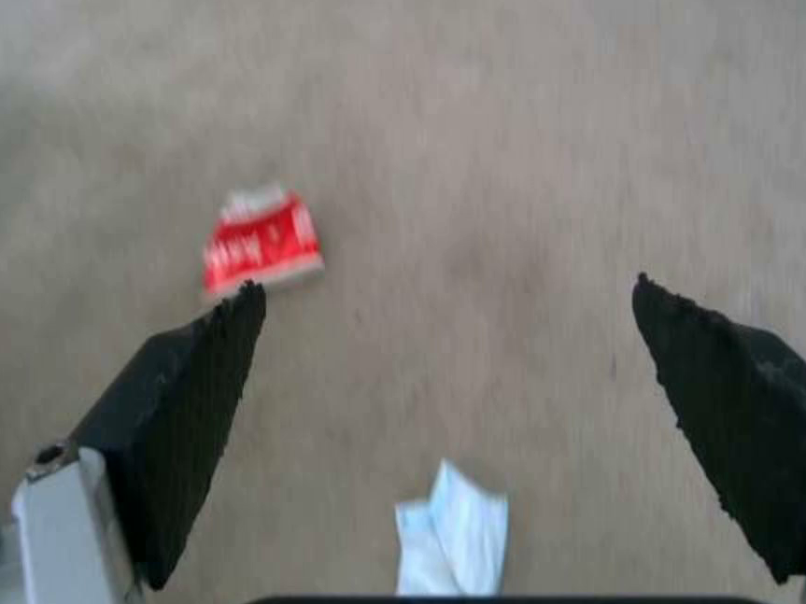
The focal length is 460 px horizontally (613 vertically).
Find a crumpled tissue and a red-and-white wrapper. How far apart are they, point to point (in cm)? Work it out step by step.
Crumpled tissue: pixel (453, 540), depth ≈ 43.1 cm
Red-and-white wrapper: pixel (261, 242), depth ≈ 60.9 cm
Difference across the image ≈ 33.5 cm
Depth difference = 60.9 − 43.1 = 17.8 cm
Total distance = √(difference across the image² + depth difference²) = √(33.5² + 17.8²) = 37.9 cm
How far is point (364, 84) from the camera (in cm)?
83.7
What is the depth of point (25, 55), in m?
1.01
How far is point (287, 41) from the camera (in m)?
0.94
